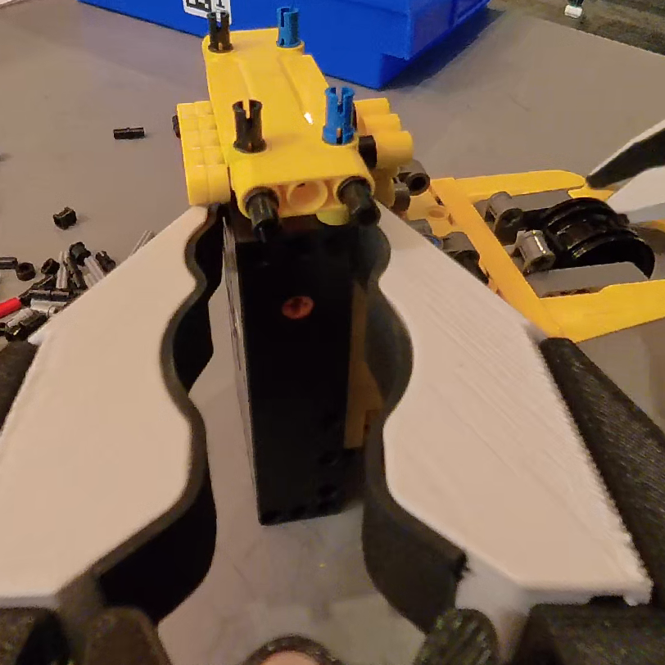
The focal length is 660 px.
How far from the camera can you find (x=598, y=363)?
252mm

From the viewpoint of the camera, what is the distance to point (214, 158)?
0.125 m

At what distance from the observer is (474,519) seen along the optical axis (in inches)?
2.87

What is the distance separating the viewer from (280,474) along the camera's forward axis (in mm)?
177

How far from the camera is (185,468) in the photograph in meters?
0.076

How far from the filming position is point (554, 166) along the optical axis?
13.54 inches

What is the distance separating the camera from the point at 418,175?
164 millimetres
